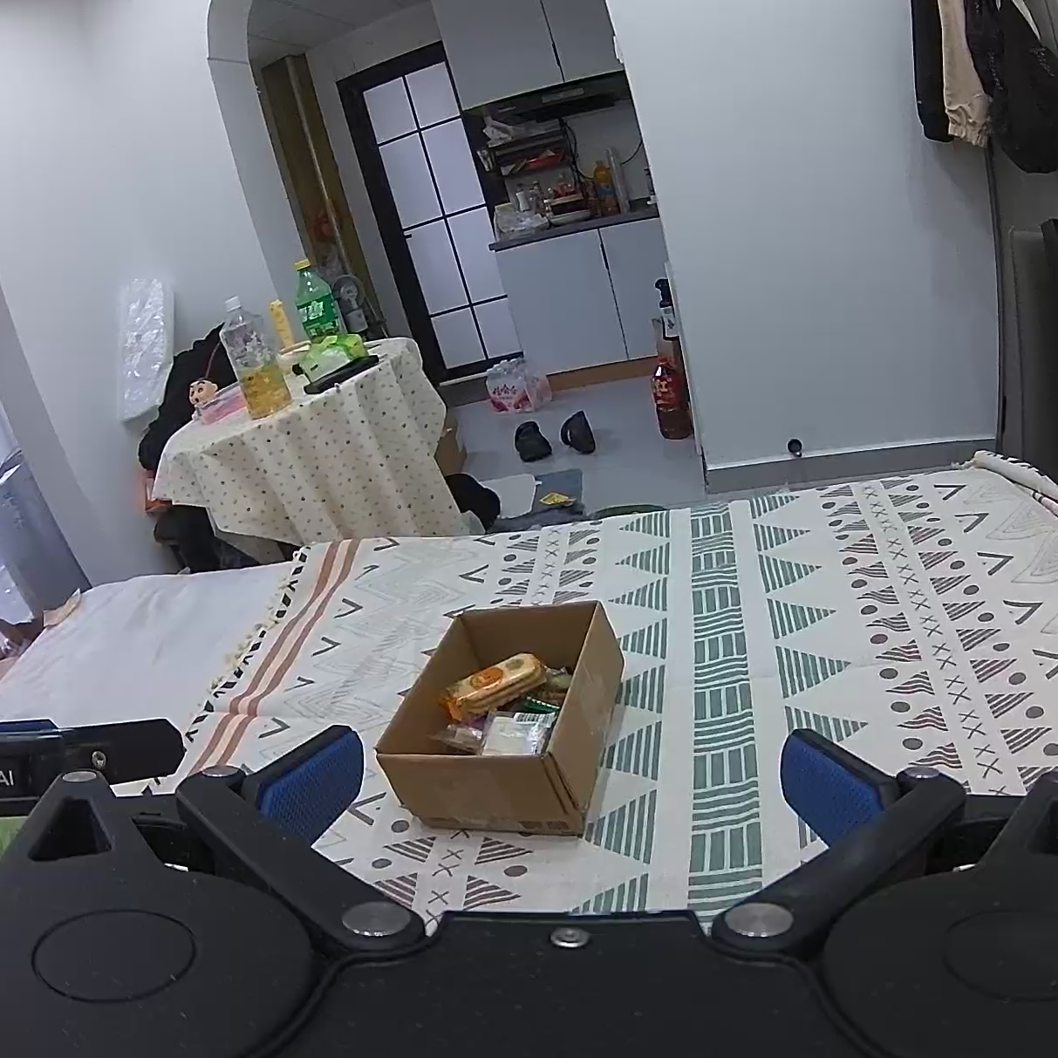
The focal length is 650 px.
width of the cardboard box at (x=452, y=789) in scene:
7.2in.
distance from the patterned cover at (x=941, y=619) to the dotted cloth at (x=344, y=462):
38.6in.
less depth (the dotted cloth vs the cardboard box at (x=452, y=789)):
The cardboard box.
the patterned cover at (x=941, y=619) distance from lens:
23.1in.
